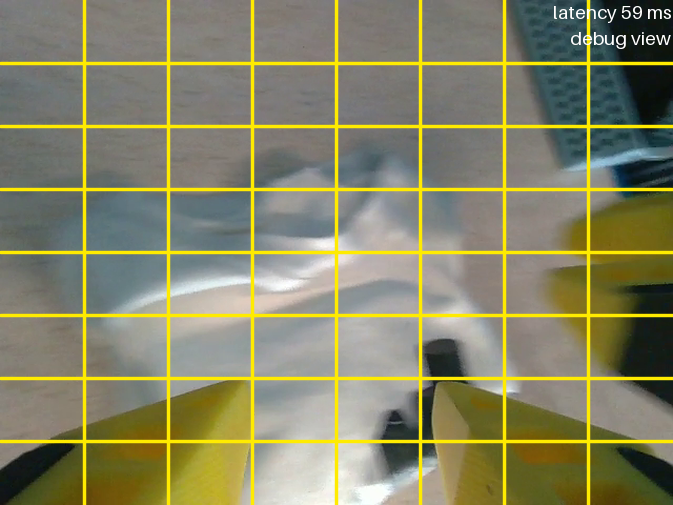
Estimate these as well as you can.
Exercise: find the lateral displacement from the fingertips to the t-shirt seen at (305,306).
0.019 m to the left
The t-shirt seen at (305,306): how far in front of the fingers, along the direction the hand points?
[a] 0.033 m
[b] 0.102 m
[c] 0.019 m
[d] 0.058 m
[b] 0.102 m
